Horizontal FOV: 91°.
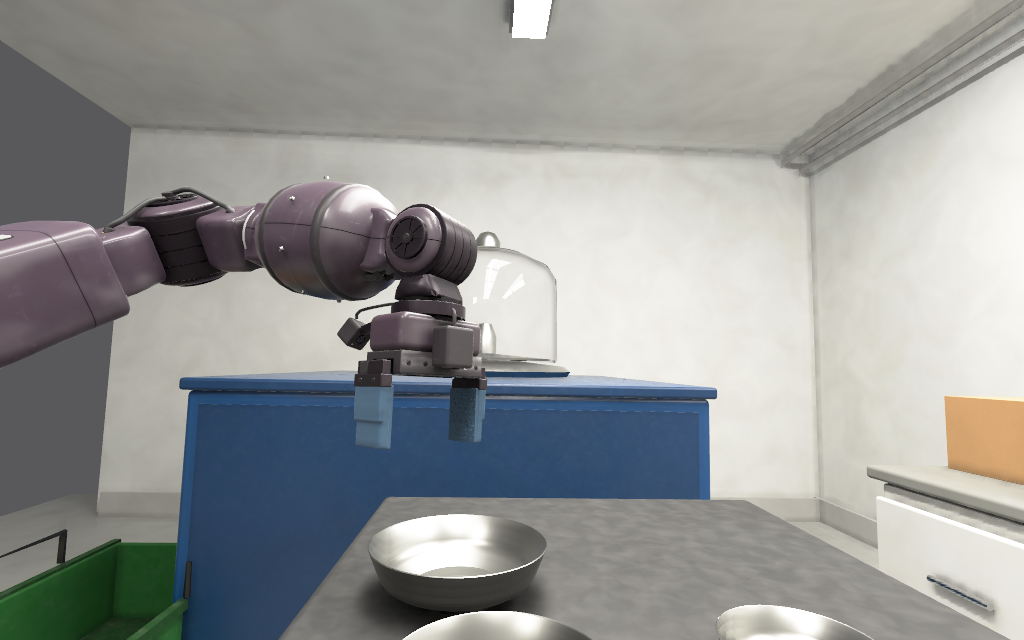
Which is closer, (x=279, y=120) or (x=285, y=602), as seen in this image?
(x=285, y=602)

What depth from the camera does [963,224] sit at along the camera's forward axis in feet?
9.82

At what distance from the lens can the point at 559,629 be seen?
0.55 m

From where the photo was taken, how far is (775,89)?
11.267 feet

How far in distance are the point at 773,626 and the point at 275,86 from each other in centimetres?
404.9

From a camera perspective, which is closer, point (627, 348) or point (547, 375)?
point (547, 375)

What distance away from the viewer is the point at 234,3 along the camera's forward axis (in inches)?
106.84

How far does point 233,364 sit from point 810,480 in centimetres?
486.1

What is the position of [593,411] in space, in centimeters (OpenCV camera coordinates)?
(30.7, 34.4, 189.7)

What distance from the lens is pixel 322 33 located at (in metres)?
2.95

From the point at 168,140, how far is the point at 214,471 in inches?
143.03

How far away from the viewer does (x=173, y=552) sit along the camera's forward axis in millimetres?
2321

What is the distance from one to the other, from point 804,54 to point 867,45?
1.074 feet

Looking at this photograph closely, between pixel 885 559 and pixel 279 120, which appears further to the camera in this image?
pixel 279 120

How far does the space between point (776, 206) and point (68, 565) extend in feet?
16.92

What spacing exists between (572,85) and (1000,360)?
9.778 feet

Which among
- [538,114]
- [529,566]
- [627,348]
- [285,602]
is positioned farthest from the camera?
[627,348]

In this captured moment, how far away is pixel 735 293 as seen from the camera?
433.7cm

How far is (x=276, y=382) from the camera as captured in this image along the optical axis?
1835 millimetres

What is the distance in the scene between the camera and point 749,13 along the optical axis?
2706 millimetres

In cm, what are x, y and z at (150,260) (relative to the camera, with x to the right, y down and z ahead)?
(-40.0, -6.6, 55.9)

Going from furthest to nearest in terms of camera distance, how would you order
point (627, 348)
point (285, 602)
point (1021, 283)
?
point (627, 348)
point (1021, 283)
point (285, 602)

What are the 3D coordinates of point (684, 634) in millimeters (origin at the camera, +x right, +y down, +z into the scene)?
(232, 423, 678)
